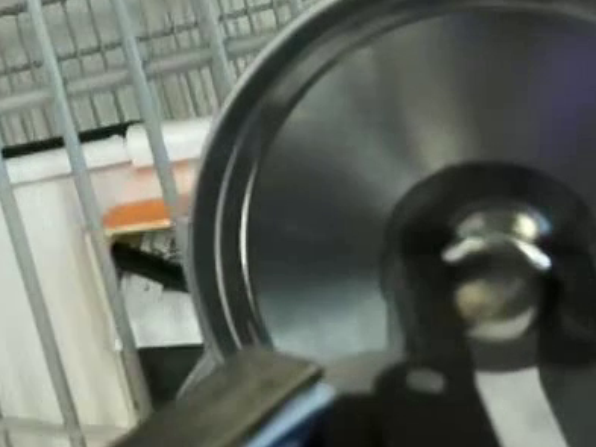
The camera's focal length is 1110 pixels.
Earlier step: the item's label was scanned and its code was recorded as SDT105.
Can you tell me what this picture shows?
A blurry close-up shows a round silvery lid with a black central fitting in front of grey wire bars, with a white and orange item behind the bars on the left.
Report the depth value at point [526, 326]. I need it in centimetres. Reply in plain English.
About 17.1 centimetres from the camera.
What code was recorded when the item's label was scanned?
The recorded code was SDT105.
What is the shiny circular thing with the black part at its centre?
It looks like a metal lid for a pot or pan.
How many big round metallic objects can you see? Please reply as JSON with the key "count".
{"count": 1}
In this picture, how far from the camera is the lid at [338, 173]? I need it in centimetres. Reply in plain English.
It's about 18.4 centimetres away.
